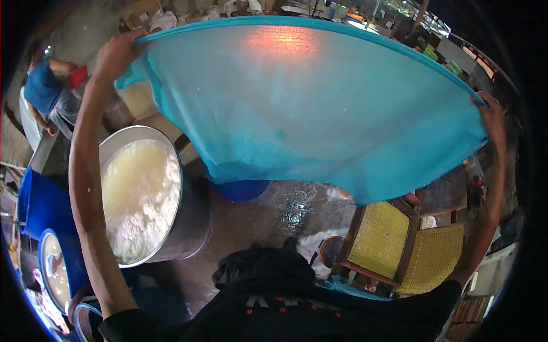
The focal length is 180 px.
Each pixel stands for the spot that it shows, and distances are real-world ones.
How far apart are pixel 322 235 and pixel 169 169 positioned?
1357mm

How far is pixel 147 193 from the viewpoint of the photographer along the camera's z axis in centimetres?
79.6

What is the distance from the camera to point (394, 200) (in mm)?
901

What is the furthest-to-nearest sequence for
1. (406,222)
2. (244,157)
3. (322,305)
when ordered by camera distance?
(406,222) > (244,157) > (322,305)

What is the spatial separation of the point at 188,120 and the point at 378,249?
1.121 metres

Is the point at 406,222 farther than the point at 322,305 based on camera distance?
Yes

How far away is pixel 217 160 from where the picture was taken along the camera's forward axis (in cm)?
64.1

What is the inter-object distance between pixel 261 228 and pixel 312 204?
0.526 meters

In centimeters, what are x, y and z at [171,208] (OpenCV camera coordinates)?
(-46.1, 18.8, 77.6)

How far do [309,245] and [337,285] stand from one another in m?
0.807

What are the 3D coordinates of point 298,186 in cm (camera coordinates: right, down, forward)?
(34.0, 14.8, 166.6)

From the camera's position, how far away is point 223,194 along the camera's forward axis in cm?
151.3

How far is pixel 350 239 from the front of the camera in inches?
29.28

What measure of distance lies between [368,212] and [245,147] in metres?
0.800

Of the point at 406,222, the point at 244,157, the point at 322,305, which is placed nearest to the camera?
the point at 322,305

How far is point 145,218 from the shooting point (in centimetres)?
73.5

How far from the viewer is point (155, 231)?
2.349 ft

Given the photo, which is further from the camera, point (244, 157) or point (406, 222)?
point (406, 222)

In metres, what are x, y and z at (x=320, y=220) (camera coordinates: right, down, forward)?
(0.542, 0.465, 1.531)

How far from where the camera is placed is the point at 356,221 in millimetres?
789

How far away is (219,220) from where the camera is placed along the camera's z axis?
143.3 cm

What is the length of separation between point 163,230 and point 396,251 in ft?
4.375
